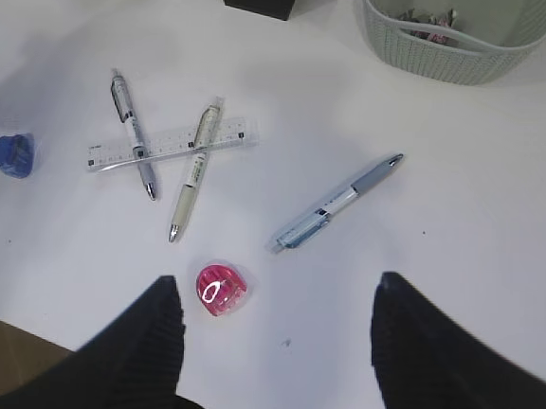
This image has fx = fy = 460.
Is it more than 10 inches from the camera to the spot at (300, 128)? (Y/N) Y
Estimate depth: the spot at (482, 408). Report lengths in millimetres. 65 millimetres
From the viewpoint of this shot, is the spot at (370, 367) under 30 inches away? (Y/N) Y
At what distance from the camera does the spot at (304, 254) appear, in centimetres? 41.9 centimetres
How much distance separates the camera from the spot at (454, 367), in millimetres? 77 millimetres
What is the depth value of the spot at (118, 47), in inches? 19.5 inches
